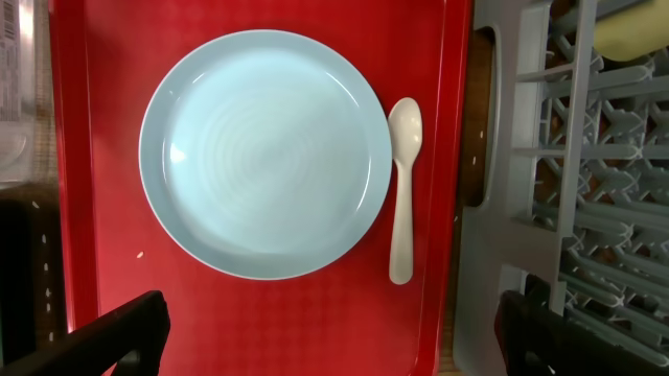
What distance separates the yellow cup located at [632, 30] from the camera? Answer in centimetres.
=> Somewhere near 24.7cm.
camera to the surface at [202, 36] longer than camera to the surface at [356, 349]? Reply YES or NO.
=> NO
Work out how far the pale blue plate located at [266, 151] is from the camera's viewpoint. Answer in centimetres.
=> Roughly 26.8cm from the viewpoint.
